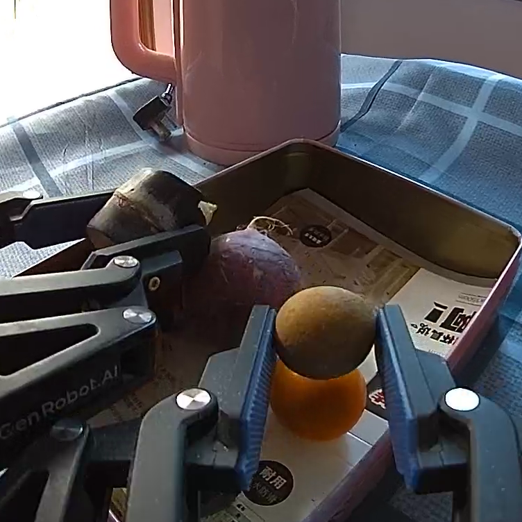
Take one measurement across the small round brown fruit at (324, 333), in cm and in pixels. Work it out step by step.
Actual span ~ 2.5 cm
Endpoints: (324, 286), (324, 379)
Span in the image = 379 - 286 = 93 px
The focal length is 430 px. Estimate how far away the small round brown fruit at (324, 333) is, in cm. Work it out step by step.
Distance from the camera = focal length * actual span / span in the image = 430 * 2.5 / 93 = 11.6 cm
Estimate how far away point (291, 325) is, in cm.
10.8
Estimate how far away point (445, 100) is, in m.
0.374
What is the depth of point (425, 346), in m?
0.184
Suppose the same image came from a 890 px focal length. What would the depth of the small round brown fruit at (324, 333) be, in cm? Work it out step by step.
Distance from the camera = focal length * actual span / span in the image = 890 * 2.5 / 93 = 23.9 cm
